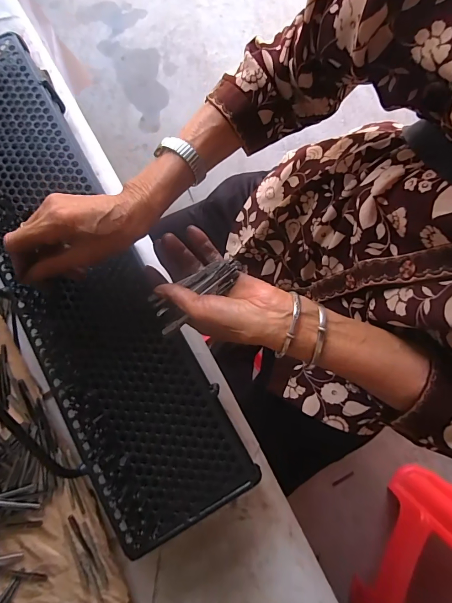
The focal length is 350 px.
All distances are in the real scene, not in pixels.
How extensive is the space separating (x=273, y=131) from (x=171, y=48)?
1.095 metres

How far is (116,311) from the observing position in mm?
377

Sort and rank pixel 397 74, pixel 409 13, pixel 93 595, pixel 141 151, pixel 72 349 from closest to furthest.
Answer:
pixel 409 13
pixel 397 74
pixel 72 349
pixel 93 595
pixel 141 151

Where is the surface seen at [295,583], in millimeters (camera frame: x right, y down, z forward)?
(75, 305, 430)

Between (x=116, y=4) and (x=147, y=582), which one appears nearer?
(x=147, y=582)

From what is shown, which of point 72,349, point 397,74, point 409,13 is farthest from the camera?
point 72,349

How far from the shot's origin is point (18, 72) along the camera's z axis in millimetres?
394

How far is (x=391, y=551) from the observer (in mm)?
1021

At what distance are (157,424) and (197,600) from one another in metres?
0.205

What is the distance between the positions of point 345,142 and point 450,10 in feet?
0.761

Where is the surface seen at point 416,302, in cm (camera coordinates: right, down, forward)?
(15.1, -0.3, 28.8)

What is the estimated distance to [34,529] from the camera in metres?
0.422

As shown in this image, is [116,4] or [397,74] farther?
[116,4]

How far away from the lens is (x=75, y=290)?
37.9 centimetres

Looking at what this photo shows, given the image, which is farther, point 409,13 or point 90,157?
point 90,157

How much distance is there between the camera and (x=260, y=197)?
505mm

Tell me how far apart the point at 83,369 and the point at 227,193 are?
335mm

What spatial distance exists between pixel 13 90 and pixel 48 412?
1.310 ft

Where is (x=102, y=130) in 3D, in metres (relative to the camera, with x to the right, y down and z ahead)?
(-0.425, -0.592, 1.097)

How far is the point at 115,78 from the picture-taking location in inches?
45.46

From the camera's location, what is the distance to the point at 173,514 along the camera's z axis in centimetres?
36.5

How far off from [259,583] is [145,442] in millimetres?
211

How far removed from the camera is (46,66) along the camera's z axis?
0.477 metres
